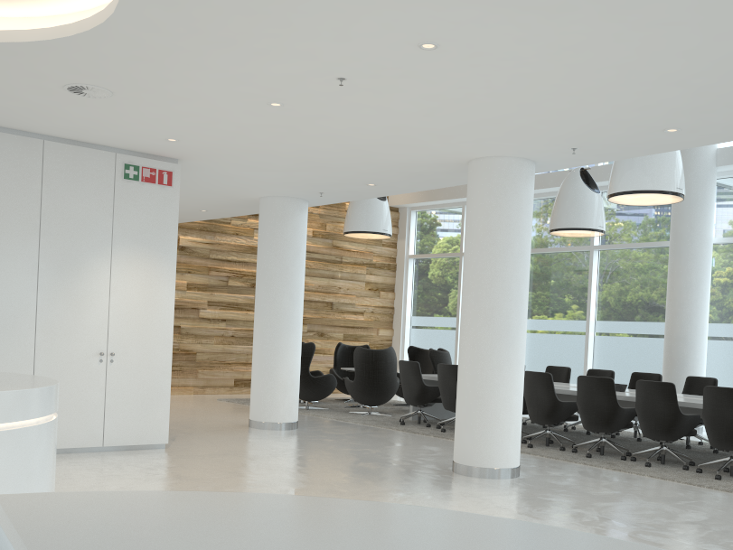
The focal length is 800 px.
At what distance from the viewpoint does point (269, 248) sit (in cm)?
1068

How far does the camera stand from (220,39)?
16.7 feet

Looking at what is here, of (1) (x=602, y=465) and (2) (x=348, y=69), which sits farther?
(1) (x=602, y=465)

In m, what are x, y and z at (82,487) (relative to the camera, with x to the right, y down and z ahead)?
(-2.27, 1.69, 6.26)

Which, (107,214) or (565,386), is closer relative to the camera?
(107,214)

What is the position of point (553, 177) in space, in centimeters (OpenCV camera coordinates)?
(355, -184, 1544)

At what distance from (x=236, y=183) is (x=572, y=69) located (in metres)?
5.52

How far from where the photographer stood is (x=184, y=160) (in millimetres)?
8725

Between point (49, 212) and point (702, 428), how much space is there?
33.9 ft

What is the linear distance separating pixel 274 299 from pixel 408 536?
937cm

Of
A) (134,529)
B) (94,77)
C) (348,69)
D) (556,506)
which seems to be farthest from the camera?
(556,506)

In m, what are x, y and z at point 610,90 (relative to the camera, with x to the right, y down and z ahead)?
(1.69, -1.27, 5.69)

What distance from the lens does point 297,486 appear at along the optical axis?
6.74m

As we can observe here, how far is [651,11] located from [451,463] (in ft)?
17.4

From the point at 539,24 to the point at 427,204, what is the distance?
1347 cm

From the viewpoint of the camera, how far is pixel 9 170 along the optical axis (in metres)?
7.63

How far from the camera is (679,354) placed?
42.0 ft

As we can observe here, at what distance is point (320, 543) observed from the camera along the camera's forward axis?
4.14 ft

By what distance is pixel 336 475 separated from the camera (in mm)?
7347

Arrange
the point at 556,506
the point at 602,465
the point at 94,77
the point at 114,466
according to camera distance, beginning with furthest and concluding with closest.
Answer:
the point at 602,465
the point at 114,466
the point at 556,506
the point at 94,77

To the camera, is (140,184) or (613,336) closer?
(140,184)

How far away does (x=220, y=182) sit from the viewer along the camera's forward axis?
9965 mm

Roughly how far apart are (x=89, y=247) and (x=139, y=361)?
127cm
